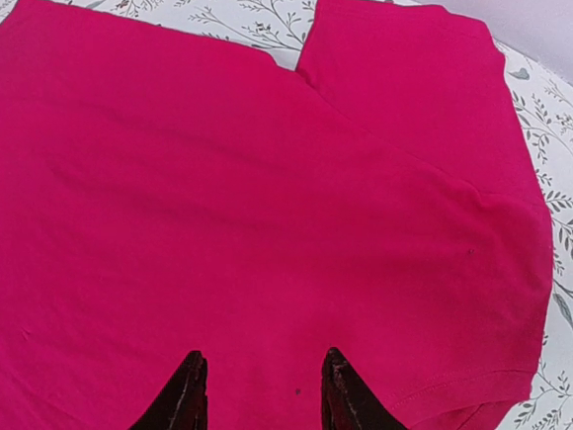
Measure the gap from the fingertips to the bright red T-shirt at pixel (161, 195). Report lengths in m. Format: JSON
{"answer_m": 0.15}

